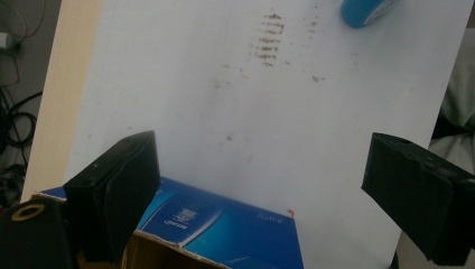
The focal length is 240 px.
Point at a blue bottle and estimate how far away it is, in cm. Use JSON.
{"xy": [362, 11], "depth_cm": 28.6}
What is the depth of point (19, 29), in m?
1.116
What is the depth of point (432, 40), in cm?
30.7
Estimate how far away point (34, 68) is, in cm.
111.3
